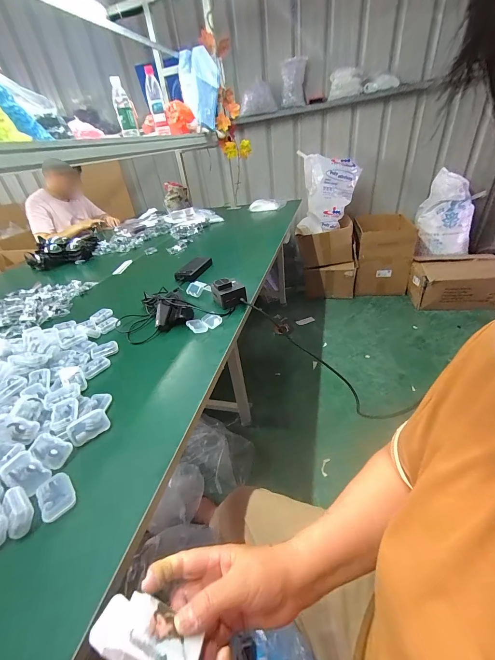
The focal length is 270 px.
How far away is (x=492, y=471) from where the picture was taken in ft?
0.573

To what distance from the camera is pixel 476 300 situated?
1.668 meters

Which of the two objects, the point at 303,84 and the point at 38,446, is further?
the point at 303,84

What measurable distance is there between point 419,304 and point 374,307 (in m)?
0.291

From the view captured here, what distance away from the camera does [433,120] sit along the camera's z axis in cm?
174.2

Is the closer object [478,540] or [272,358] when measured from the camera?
[478,540]

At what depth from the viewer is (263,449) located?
3.745 feet

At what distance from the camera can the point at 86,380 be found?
0.532 meters

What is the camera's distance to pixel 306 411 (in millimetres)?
1322

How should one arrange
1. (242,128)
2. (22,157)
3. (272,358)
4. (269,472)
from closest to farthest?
(22,157)
(269,472)
(272,358)
(242,128)

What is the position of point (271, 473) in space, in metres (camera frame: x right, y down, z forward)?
(0.095, 0.569, 1.086)

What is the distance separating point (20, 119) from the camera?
0.656 meters

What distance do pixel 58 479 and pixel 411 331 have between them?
1785 mm

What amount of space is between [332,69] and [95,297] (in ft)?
6.186

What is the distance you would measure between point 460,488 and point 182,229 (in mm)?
1412

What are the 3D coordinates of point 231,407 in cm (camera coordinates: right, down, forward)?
(-7.5, 35.7, 126.0)

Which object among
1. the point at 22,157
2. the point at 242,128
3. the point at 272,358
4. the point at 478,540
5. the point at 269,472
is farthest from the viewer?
the point at 242,128

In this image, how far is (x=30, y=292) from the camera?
89.6 centimetres

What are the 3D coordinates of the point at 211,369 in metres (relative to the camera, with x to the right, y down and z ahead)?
(-0.074, 0.082, 0.566)

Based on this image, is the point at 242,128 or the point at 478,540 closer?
the point at 478,540

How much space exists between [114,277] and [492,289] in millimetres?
2071

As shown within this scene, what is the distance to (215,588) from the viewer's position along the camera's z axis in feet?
0.842

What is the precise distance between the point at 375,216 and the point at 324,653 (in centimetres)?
224.8
